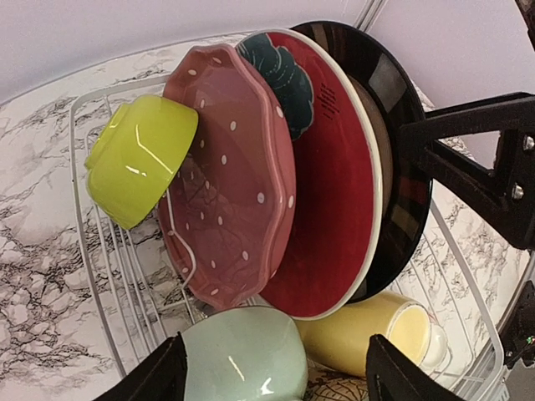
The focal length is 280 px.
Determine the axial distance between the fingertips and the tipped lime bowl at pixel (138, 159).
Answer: Around 9.9 cm
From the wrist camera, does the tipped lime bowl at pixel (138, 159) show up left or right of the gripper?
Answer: Left
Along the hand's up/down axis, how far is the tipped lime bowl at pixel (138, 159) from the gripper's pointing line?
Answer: 4.6 cm up
